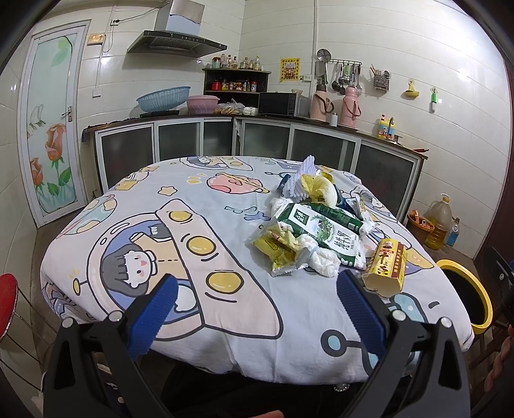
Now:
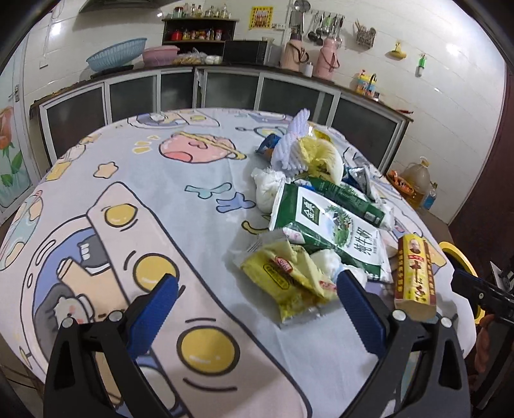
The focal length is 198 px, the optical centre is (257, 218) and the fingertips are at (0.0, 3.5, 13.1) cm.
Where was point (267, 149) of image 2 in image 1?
[283, 185]
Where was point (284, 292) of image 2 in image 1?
[275, 252]
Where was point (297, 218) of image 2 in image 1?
[290, 218]
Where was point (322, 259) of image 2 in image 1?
[301, 237]
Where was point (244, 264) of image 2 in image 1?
[255, 241]
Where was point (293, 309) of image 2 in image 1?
[279, 262]
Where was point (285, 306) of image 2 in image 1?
[274, 261]
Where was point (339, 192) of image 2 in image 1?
[330, 211]
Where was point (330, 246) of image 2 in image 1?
[310, 235]
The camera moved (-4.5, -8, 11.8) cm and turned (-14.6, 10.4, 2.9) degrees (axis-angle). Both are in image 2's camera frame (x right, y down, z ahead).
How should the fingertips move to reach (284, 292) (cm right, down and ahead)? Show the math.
Match in image 1: (275, 252)
Lens distortion: small
With the camera's turn undone = (275, 252) rotated by (14.6, -10.4, -2.9) degrees = (239, 201)
Shift in y = 201 − 292 = -91 px
Pixels from centre = 201 − 218 = -17 px
Depth = (focal length × move down − pixels from centre × move ahead) ÷ shift = (198 × (-8) − (-17) × 11.8) ÷ (-91) = (-1584 − (-200.6)) ÷ (-91) = -1383.4 ÷ (-91) = 15.2 cm
Right of the camera ≈ 2.3 cm
Down from the camera ≈ 6.0 cm
Offset = (right, down, depth) − fingertips = (2.3, 6.0, 15.2) − (0.0, 3.5, 13.1) = (2.3, 2.5, 2.1) cm
If I closed now, would that point be between the fingertips? no
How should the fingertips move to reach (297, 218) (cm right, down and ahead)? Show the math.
Match in image 1: (290, 218)
Lens distortion: small
With the camera's turn undone = (290, 218) rotated by (14.6, -10.4, -2.9) degrees = (253, 166)
Shift in y = 166 − 218 = -52 px
Pixels from centre = 166 − 218 = -52 px
Depth = (focal length × move down − pixels from centre × move ahead) ÷ shift = (198 × (-8) − (-52) × 11.8) ÷ (-52) = (-1584 − (-613.6)) ÷ (-52) = -970.4 ÷ (-52) = 18.7 cm
Right of the camera = (x − centre x) × depth ÷ focal length = (297 − 257) × 18.7 ÷ 198 = 3.8 cm
Down from the camera = (y − centre y) × depth ÷ focal length = (218 − 218) × 18.7 ÷ 198 = 0.0 cm
Offset = (right, down, depth) − fingertips = (3.8, 0.0, 18.7) − (0.0, 3.5, 13.1) = (3.8, -3.5, 5.6) cm
If I closed now, would that point be between the fingertips? no
